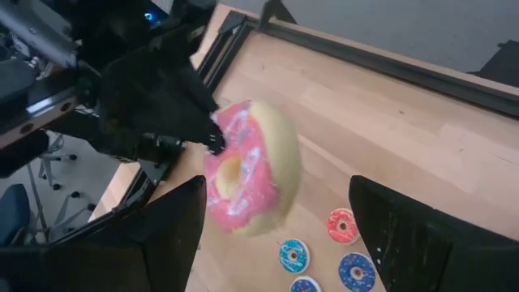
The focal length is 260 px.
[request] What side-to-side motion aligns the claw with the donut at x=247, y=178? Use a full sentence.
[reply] Centering the tool tip on the donut at x=247, y=178 calls for a sideways translation of 1.6 centimeters to the left.
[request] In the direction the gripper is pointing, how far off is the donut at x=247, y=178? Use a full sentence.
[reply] The along-axis distance from the fingertips to the donut at x=247, y=178 works out to 2.2 centimeters.
